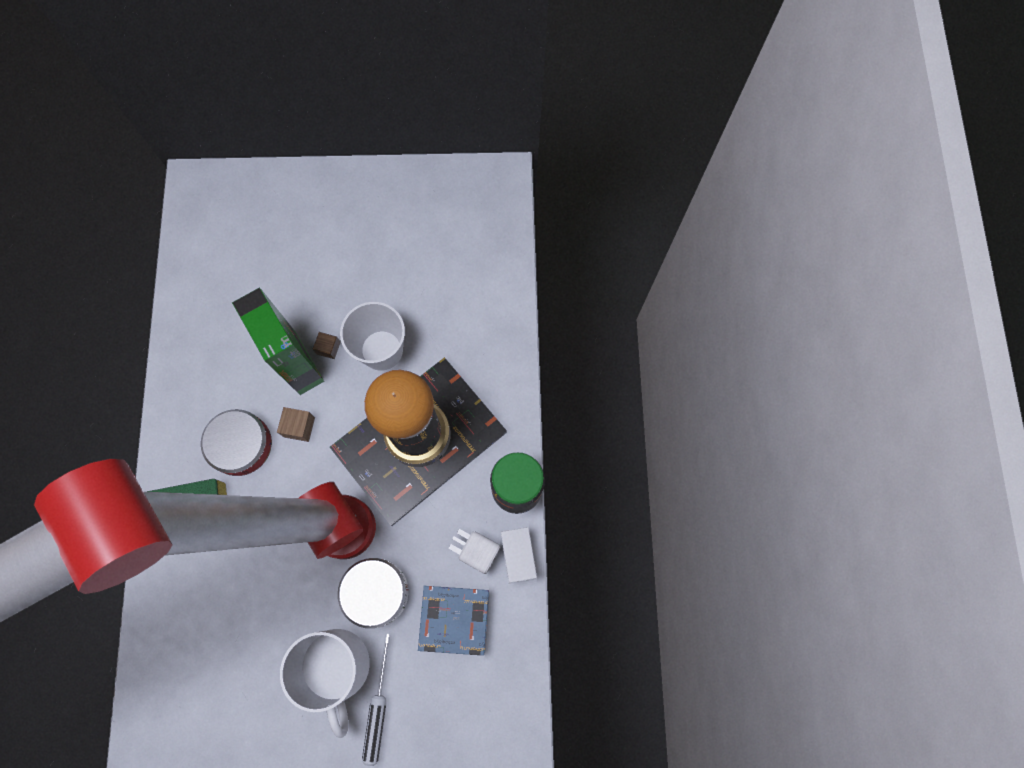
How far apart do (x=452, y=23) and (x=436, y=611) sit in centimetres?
70.1

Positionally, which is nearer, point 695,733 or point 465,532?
point 465,532

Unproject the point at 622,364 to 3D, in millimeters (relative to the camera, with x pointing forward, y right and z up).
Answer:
(1930, 272, 48)

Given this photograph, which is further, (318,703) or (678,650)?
(678,650)

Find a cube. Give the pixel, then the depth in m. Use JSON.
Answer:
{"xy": [326, 345], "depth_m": 1.065}

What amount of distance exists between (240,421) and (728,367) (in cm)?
69.7

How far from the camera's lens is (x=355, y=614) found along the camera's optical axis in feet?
3.167

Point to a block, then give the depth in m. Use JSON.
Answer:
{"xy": [296, 424], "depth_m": 1.027}

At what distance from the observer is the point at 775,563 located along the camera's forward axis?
985mm

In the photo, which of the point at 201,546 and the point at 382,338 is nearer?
the point at 201,546

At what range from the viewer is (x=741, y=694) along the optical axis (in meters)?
1.143

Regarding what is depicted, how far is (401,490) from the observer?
3.369 feet

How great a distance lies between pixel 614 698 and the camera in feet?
5.674

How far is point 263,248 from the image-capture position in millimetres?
1130

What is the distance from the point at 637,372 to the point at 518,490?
1.044m

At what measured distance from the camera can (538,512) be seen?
103.3 centimetres

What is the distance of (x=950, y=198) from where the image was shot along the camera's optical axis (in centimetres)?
58.5

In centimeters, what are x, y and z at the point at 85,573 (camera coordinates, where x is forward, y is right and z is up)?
(49.5, -26.9, -11.9)

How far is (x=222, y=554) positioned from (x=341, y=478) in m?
0.178
